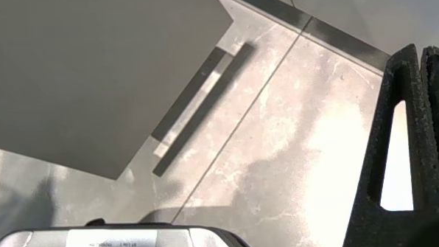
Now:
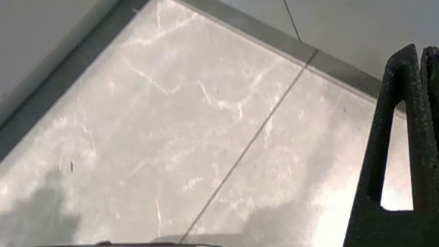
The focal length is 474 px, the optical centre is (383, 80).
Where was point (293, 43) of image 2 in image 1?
[287, 9]
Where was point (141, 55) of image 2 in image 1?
hidden
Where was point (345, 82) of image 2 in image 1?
[341, 49]
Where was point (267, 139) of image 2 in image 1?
[262, 110]
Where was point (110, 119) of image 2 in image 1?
hidden
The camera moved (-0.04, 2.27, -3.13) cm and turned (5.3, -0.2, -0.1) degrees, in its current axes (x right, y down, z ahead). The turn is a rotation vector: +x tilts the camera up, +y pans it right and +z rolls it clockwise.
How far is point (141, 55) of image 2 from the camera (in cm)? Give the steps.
In image 1: hidden, so can't triangulate
Depth ≈ 95.8 cm
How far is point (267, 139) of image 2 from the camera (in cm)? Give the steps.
In image 1: (262, 110)
Lens distortion: small
With the camera's turn undone = (262, 110) rotated by (-5.3, 0.2, 0.1) degrees = (262, 154)
Disparity in y = 154 − 139 = 15 px
Pixels from centre = 154 − 80 = 74 px
Depth = (focal length × move down − pixels from centre × move ahead) / disparity = (474 × 2.27 − 74 × (-3.13)) / 15 = (1075.98 − (-231.62)) / 15 = 1307.6 / 15 = 87.2 cm
